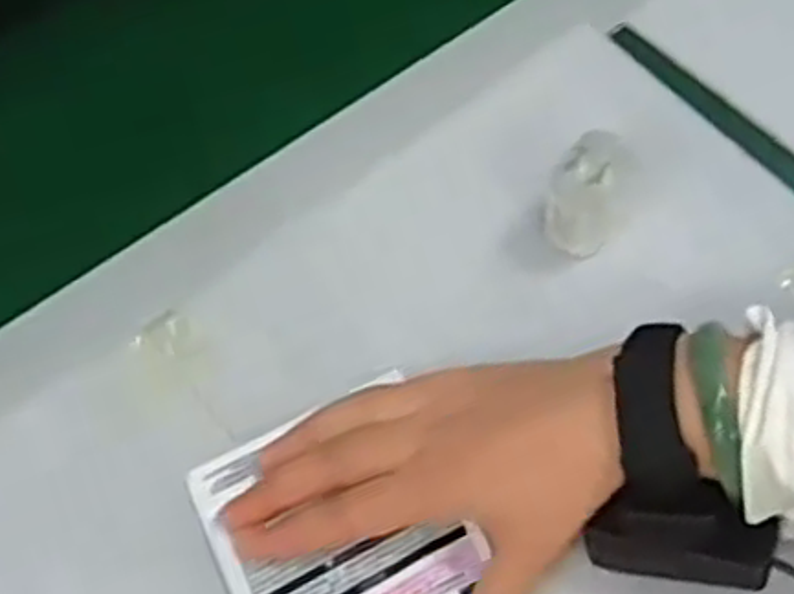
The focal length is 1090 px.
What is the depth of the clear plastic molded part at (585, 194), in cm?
50.1
